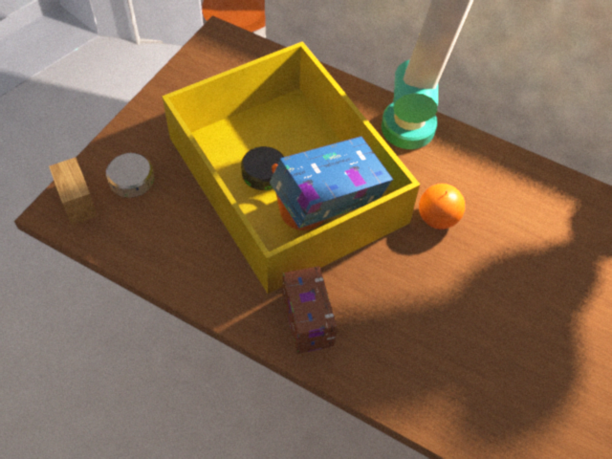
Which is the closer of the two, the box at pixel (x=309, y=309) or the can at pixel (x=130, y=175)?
box

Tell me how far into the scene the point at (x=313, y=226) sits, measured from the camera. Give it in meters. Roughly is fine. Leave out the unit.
1.3

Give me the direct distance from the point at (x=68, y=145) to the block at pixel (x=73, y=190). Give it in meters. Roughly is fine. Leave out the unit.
1.1

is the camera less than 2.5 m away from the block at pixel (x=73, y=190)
Yes

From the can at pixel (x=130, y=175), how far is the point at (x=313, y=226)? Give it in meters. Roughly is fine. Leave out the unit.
0.4

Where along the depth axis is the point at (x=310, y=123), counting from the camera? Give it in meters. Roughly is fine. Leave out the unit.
1.5

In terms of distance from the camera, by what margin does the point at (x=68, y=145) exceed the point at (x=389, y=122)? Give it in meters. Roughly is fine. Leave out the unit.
0.8

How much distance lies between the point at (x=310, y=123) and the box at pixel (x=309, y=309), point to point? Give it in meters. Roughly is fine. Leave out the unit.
0.5

